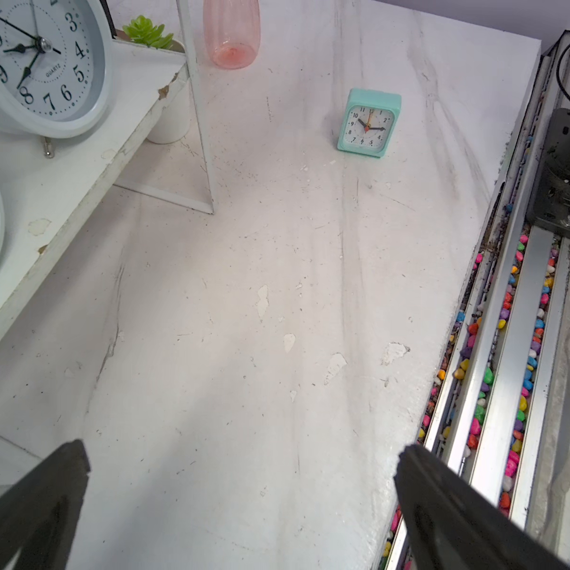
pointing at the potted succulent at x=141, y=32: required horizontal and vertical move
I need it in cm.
left 11.5, then up 15.9

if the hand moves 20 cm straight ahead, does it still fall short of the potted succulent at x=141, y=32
yep

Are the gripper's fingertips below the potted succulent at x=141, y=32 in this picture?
yep

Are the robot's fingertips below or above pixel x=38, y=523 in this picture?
above

